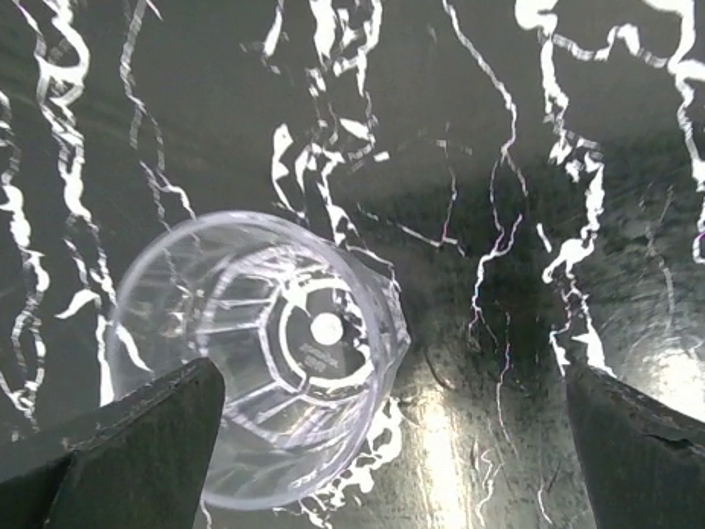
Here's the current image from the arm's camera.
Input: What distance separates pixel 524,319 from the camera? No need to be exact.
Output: 23 centimetres.
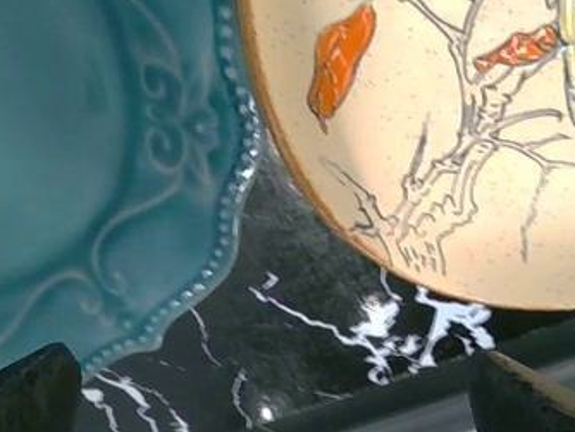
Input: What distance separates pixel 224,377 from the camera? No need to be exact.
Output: 25 centimetres.
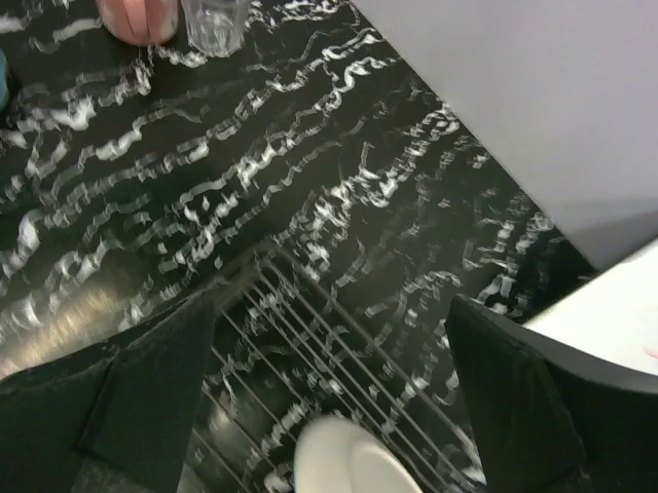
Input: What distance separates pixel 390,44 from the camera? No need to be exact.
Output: 60 centimetres.
